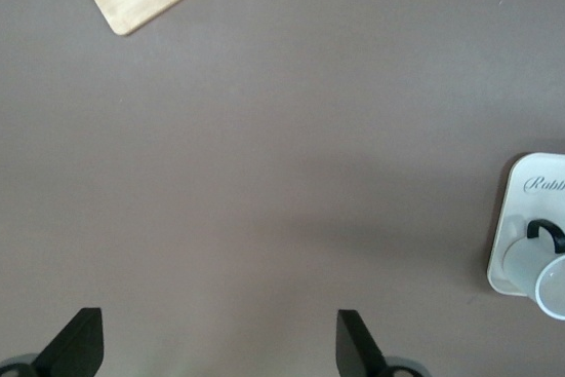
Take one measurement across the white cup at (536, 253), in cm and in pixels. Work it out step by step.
Physical size ≈ 11.8 cm
Opposite edges: (536, 220), (536, 302)
Size in pixels = 302 - 220 = 82 px
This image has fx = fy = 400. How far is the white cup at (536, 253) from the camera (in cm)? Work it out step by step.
Depth = focal length · physical size / size in pixels = 400 · 11.8 / 82 = 57.6 cm
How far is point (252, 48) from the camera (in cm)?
56.2
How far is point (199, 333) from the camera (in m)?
0.66
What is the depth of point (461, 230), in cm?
60.3
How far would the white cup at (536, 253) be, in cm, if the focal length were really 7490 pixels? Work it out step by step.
Depth = focal length · physical size / size in pixels = 7490 · 11.8 / 82 = 1077.8 cm
